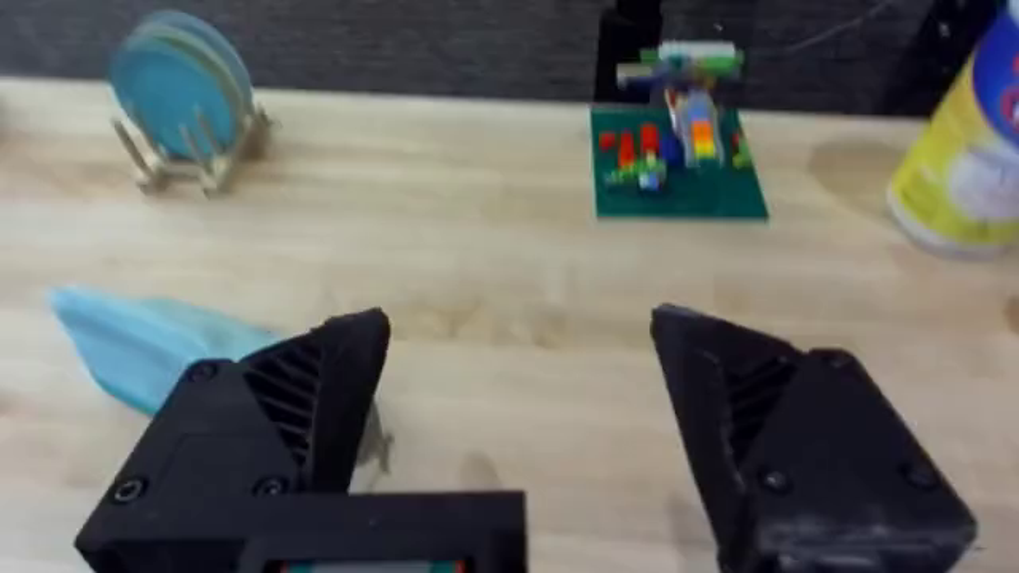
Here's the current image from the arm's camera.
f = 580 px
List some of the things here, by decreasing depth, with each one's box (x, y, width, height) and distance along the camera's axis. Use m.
- green building block baseplate: [591, 105, 178, 115]; 0.557 m
- blue plate: [142, 10, 111, 100]; 0.543 m
- blue plate: [110, 38, 129, 120]; 0.541 m
- yellow canister: [888, 0, 131, 255]; 0.468 m
- light blue cloth: [49, 286, 231, 129]; 0.393 m

